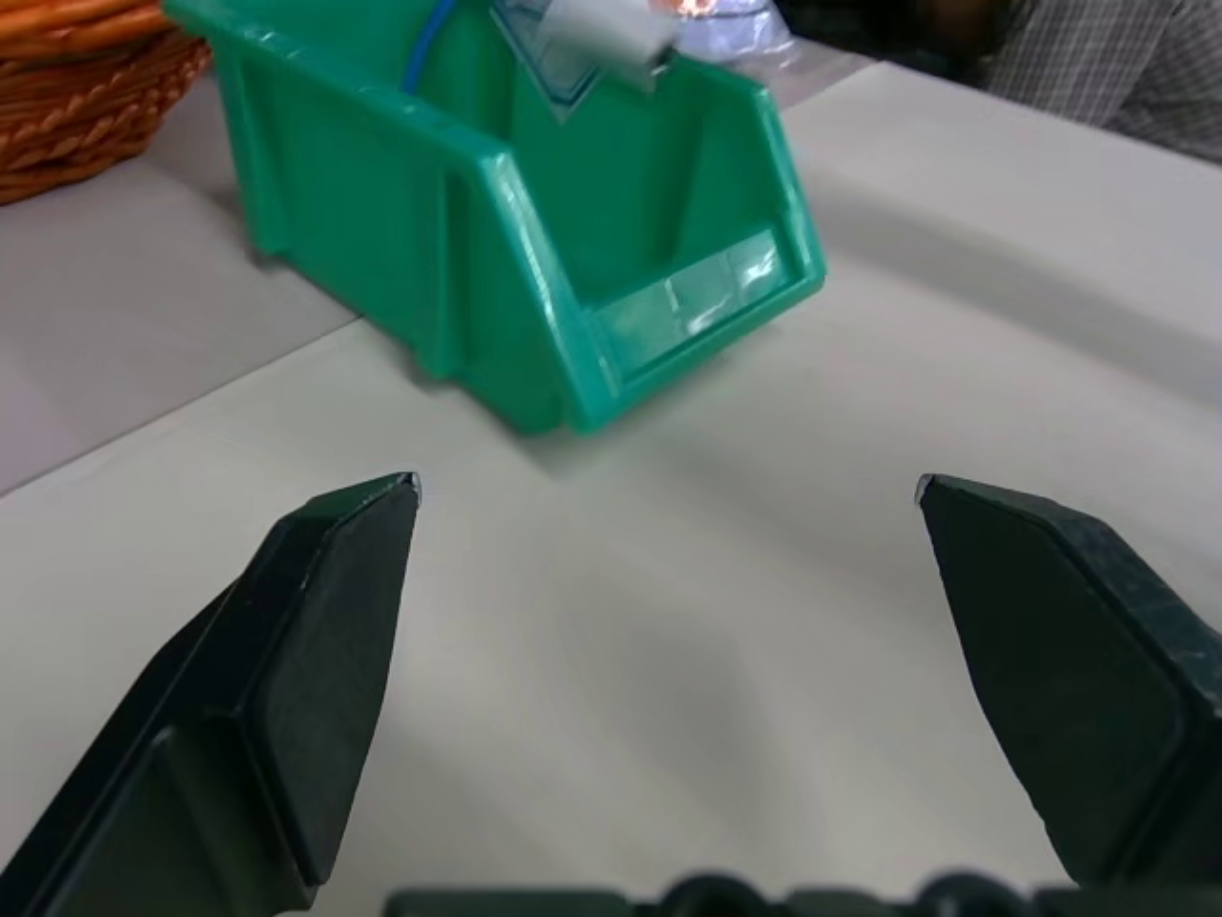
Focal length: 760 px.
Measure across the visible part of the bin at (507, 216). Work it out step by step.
Real size ≈ 17.5 cm
Endpoints: (245, 216), (810, 216)
Size in pixels = 810 - 245 = 565 px
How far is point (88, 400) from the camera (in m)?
0.20
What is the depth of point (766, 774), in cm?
14.6
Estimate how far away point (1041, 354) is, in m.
0.28
